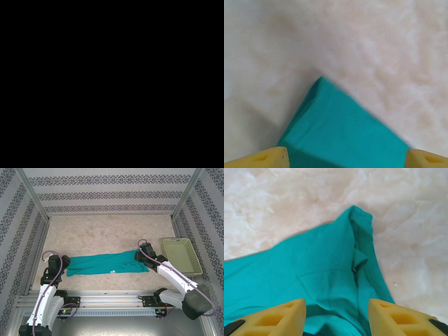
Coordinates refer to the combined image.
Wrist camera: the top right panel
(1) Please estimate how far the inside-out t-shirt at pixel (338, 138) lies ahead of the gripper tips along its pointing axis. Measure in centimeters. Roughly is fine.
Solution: 10 centimetres
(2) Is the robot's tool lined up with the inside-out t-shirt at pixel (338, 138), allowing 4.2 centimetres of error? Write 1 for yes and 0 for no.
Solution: 0
